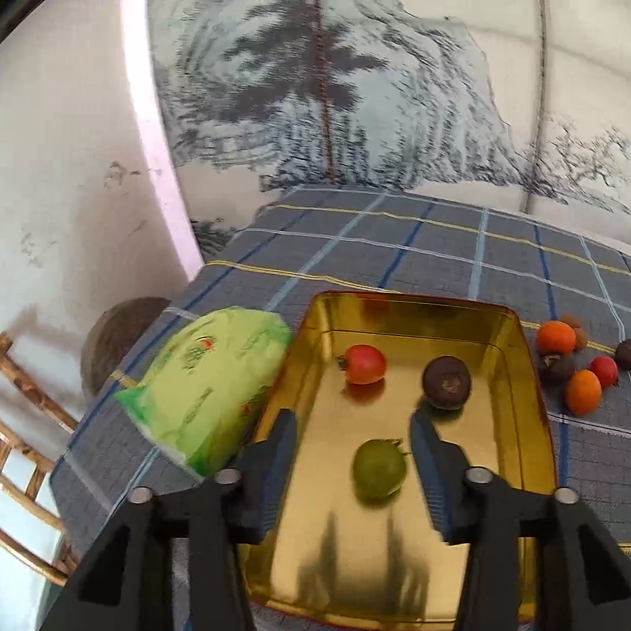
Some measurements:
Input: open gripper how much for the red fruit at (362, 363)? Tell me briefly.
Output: It measures about 3.2 cm.
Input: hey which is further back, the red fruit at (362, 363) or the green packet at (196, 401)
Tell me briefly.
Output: The red fruit is further away.
